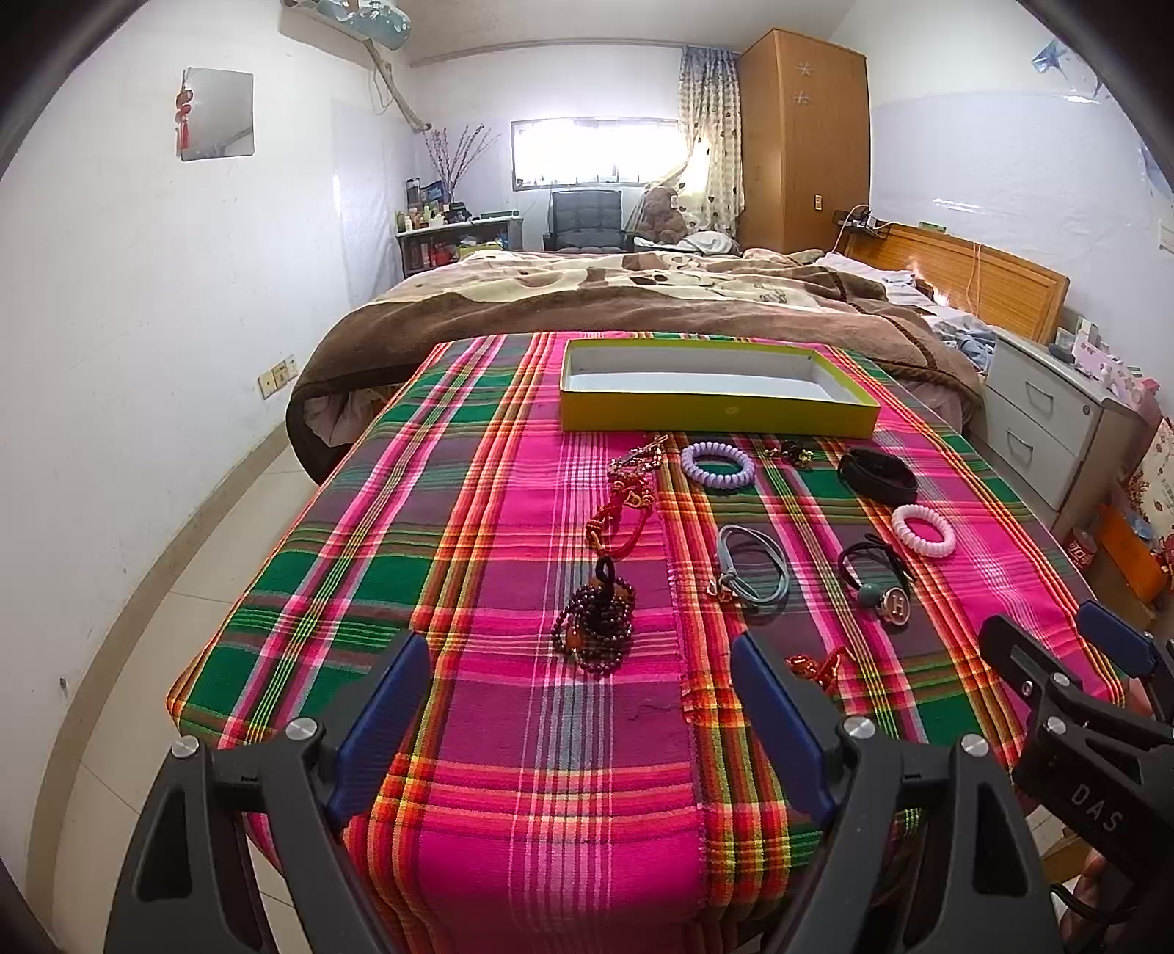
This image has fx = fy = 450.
From the camera, which is not to the left of the other, the teal bead @ (870, 594) or the dark beaded charm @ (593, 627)?
Answer: the teal bead
To slide the dark beaded charm away from the teal bead @ (870, 594), which way should I push it, right or left, from the camera's view?
Answer: left
